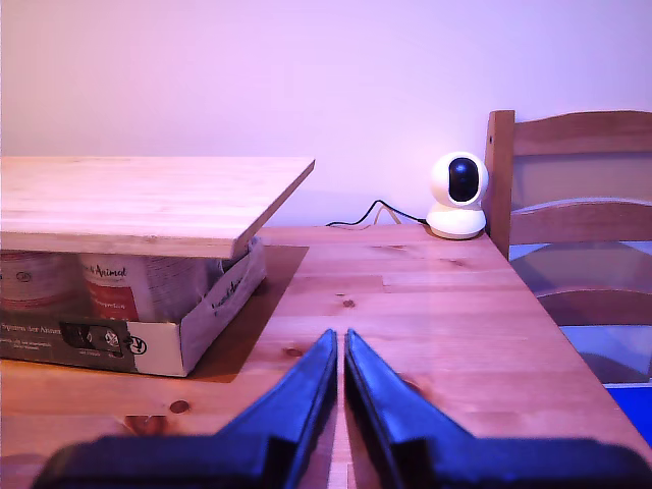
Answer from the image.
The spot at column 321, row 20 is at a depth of 25 in.
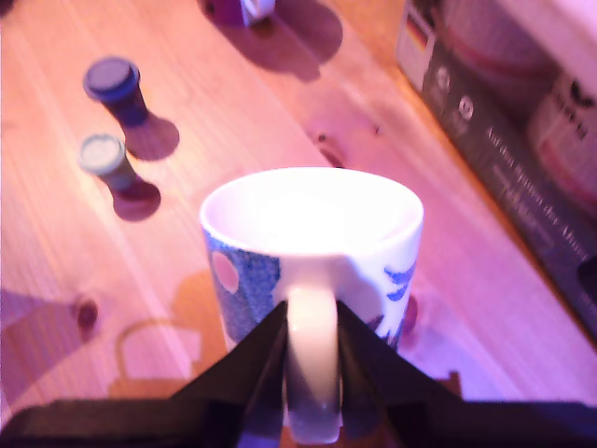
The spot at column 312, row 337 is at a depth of 4 in.
